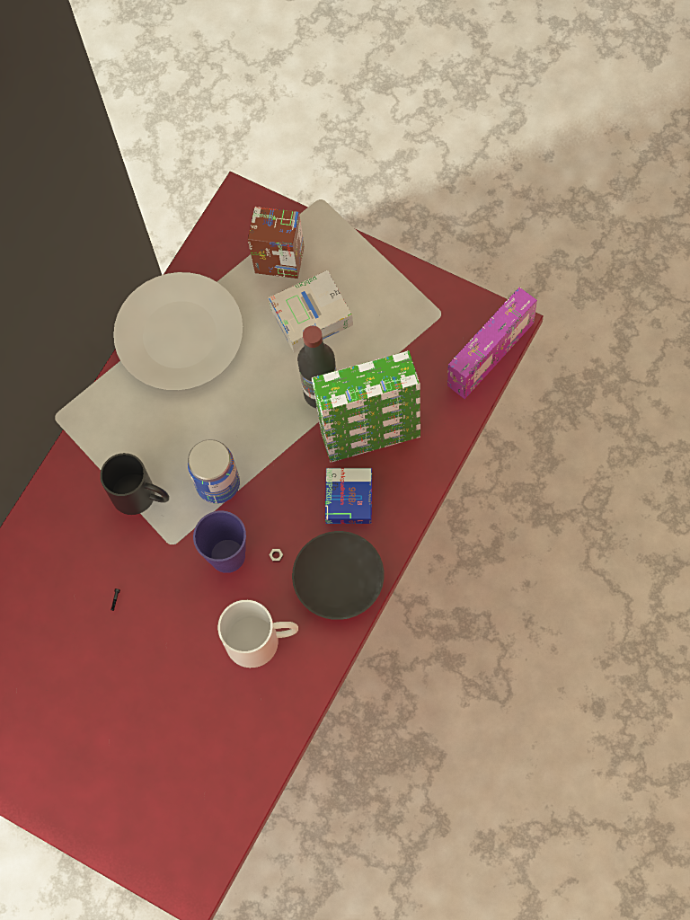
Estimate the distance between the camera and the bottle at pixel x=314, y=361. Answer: I'd say 2.47 m.
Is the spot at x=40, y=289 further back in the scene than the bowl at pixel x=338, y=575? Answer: yes
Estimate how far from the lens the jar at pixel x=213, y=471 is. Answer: Approximately 2.47 m.
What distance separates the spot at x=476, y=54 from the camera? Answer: I'd estimate 3.72 m.
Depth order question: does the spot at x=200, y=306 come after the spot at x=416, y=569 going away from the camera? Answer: no
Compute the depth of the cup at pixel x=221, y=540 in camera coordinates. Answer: 2.55 m, roughly.
